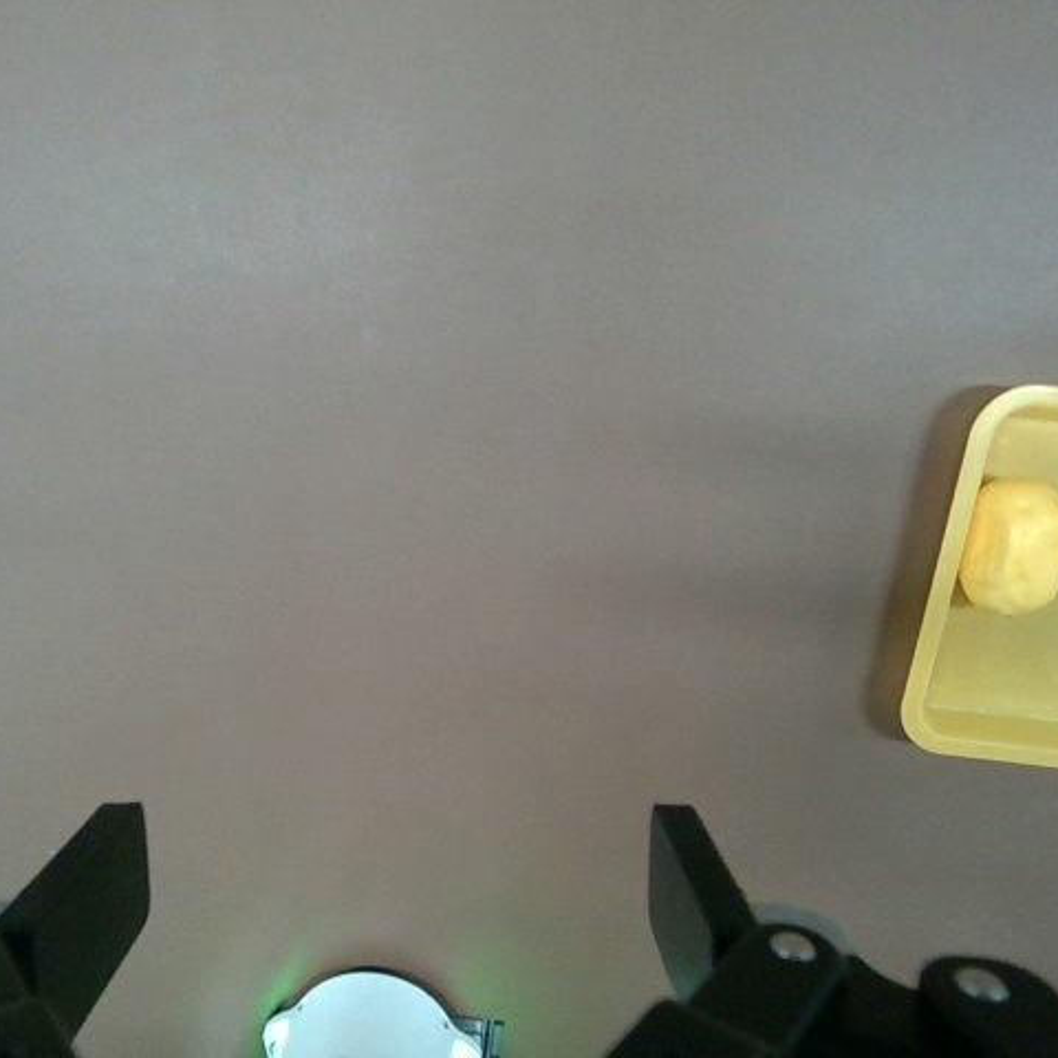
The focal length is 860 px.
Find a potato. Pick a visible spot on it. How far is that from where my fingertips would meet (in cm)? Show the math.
Where the fingertips would meet: pixel (400, 861), depth ≈ 16.4 cm
Potato: pixel (1017, 549), depth ≈ 54.3 cm
Ahead = object depth - fingertip depth = 54.3 - 16.4 = 37.9 cm
Right of the fingertips ≈ 37.1 cm
Down from the fingertips ≈ -5.5 cm
Distance = sqrt(ahead^2 + right^2 + down^2) = sqrt(37.9^2 + 37.1^2 + (-5.5)^2) = 53.3 cm
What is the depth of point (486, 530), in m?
0.618
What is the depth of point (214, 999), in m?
0.739
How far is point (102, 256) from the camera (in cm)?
59.8
